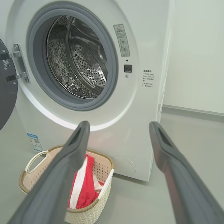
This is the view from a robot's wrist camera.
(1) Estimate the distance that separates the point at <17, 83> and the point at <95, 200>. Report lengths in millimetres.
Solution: around 486 mm
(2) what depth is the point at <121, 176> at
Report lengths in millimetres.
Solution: around 654 mm
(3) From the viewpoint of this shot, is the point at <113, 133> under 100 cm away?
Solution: yes
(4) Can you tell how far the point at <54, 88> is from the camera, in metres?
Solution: around 0.601 m
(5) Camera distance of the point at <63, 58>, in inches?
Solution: around 33.2 in
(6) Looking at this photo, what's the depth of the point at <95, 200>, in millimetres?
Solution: around 416 mm
